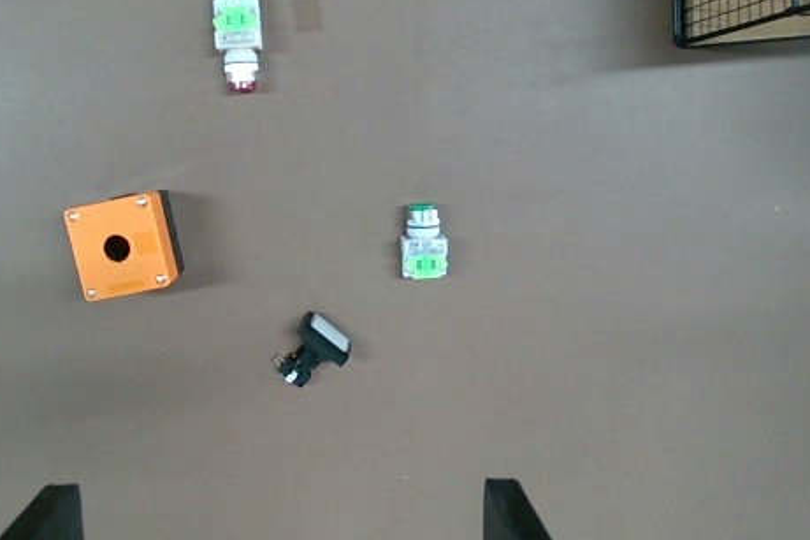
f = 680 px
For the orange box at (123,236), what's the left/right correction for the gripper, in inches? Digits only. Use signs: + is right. -6.2
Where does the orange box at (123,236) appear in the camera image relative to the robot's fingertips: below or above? above
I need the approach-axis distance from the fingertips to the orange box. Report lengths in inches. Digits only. 15.4
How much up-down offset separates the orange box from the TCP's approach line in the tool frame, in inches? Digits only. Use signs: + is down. -1.2
